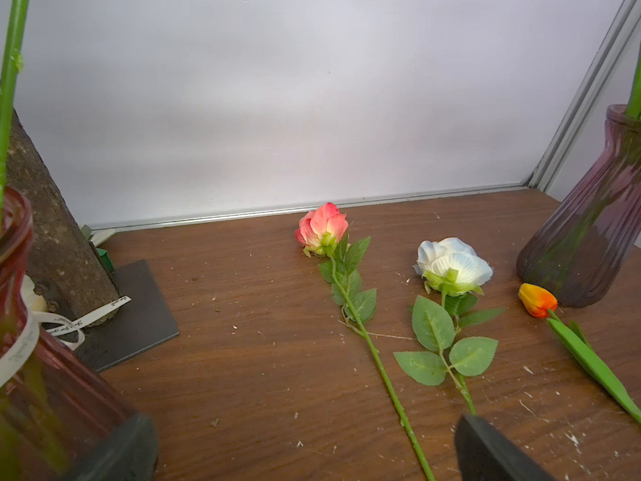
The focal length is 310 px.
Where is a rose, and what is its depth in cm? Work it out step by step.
Position in the image: (455, 271)
Opposite edges: (446, 293), (461, 241)
Span in the image = √((461 - 446)² + (293 - 241)²) = 54 px
Actual span ≈ 6.5 cm
Distance from the camera = focal length · actual span / span in the image = 310 · 6.5 / 54 = 37.3 cm
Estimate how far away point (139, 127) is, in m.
0.453
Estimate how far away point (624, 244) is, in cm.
36.8
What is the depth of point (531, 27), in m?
0.535
